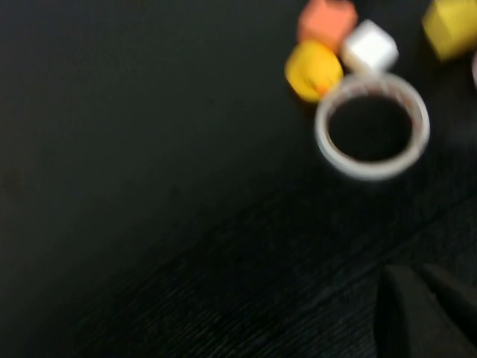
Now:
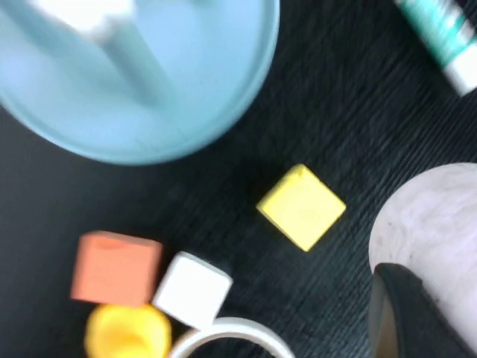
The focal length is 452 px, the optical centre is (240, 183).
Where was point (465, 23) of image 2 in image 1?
out of view
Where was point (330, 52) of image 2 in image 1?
out of view
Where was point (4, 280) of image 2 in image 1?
[228, 34]
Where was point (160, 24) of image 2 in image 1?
out of view
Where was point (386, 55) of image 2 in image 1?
out of view
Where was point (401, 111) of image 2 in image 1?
out of view
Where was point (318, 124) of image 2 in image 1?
out of view
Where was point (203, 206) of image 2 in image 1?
[383, 7]
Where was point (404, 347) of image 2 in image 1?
on the gripper
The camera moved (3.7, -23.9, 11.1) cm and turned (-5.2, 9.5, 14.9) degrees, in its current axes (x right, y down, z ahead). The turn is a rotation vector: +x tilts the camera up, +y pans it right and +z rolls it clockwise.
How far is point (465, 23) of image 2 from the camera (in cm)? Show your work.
Same point in image 1: out of view, so can't triangulate
Estimated depth ≈ 31.9 cm
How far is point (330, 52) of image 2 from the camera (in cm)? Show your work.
Same point in image 1: out of view, so can't triangulate
Estimated depth ≈ 32.1 cm
